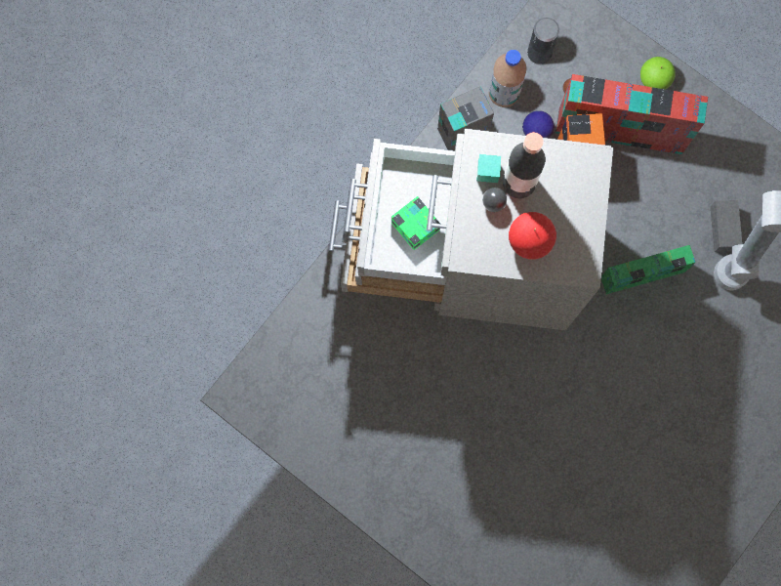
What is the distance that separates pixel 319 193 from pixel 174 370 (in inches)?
25.37

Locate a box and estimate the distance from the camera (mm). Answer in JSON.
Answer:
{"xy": [414, 223], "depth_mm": 2383}

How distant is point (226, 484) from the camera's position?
3499 millimetres

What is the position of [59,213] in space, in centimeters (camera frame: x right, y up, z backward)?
(-94.1, 22.6, -364.8)

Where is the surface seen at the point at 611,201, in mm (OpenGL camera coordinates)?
(467, 193, -2712)

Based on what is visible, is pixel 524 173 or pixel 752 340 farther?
pixel 752 340

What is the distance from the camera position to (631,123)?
260.4 centimetres

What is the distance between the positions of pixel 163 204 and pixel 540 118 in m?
1.371

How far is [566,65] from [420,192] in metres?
0.551

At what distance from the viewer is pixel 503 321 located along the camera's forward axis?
104.26 inches

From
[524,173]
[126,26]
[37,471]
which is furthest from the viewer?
[126,26]

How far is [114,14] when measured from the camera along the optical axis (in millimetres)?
3766

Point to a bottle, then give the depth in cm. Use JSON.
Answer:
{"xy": [507, 79], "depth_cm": 260.5}

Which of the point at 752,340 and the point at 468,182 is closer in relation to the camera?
the point at 468,182

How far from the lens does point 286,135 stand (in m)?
3.694

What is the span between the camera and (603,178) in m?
2.273

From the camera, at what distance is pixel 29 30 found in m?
3.755

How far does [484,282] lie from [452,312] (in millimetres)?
320

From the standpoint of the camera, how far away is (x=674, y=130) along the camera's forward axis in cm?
260.0
